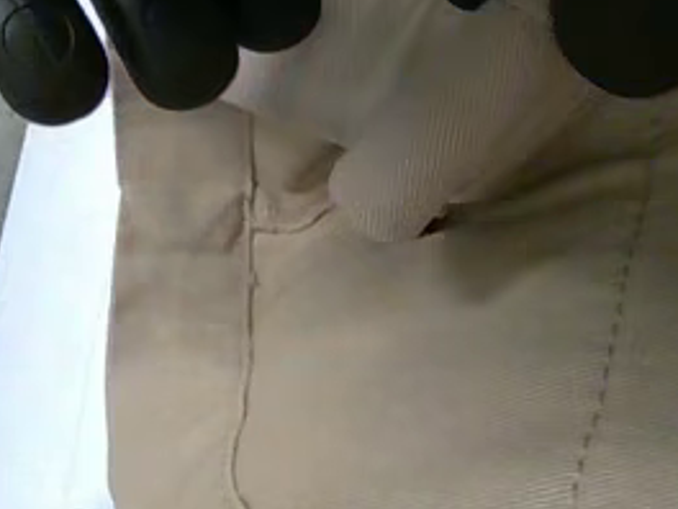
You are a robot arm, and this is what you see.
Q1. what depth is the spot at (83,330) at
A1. Around 41.7 cm

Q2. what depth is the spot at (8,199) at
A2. Around 53.1 cm

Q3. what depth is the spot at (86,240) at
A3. Around 44.1 cm

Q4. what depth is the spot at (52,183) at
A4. Around 49.1 cm

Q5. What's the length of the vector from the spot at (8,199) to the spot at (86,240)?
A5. Around 11.3 cm

